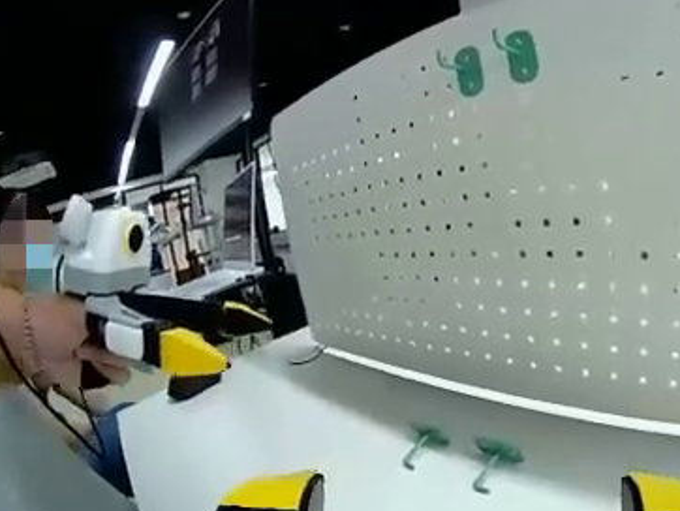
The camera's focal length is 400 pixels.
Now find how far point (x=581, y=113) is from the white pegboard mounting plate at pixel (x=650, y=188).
0.075 m
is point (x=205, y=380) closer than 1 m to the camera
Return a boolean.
true
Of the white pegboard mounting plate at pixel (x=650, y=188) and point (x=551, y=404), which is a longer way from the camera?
point (x=551, y=404)
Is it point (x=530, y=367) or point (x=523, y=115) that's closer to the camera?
point (x=523, y=115)
